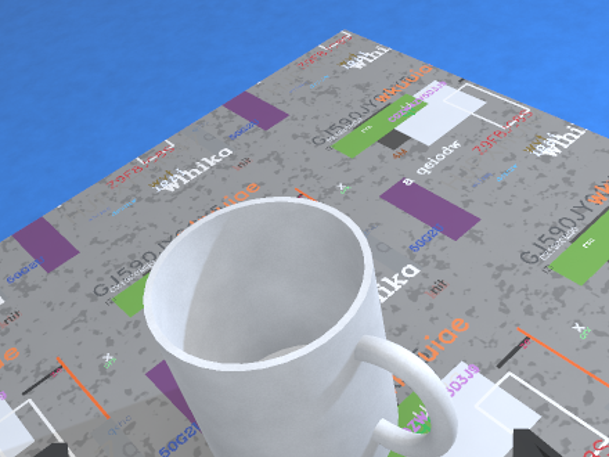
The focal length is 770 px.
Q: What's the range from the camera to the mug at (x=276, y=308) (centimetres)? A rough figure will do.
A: 36 centimeters.
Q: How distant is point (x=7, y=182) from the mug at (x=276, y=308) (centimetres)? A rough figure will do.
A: 201 centimeters.
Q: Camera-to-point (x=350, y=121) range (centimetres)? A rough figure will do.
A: 52 centimeters.
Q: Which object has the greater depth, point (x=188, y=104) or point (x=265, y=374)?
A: Point (x=188, y=104).
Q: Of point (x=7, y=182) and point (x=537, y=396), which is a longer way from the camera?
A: Point (x=7, y=182).
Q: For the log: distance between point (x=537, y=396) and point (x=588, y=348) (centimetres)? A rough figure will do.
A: 4 centimeters.
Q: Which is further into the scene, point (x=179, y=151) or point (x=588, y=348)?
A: Point (x=179, y=151).
